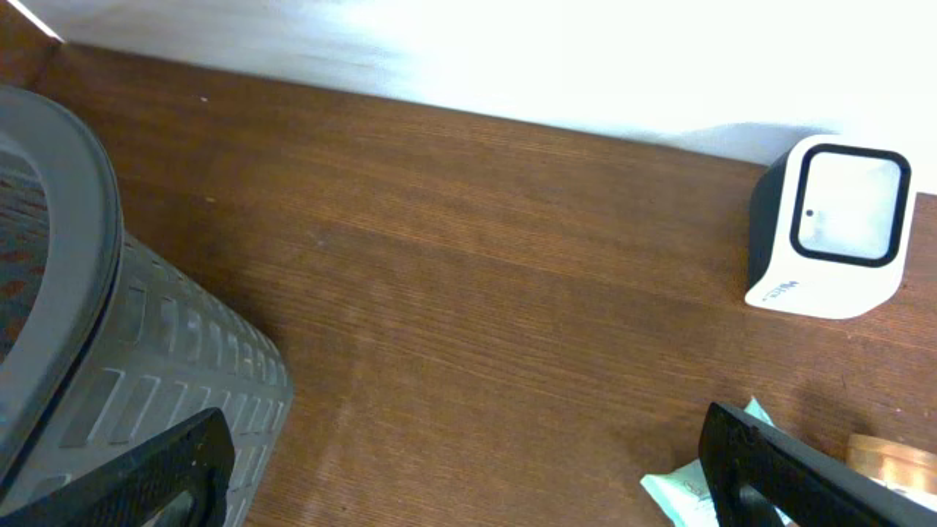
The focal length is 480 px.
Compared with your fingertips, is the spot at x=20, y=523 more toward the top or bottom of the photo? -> bottom
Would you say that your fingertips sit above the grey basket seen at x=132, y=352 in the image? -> no
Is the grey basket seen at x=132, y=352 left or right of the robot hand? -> left
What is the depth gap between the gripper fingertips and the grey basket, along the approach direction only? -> 7.8 centimetres
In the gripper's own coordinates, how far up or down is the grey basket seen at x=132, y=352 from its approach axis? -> 3.8 centimetres down
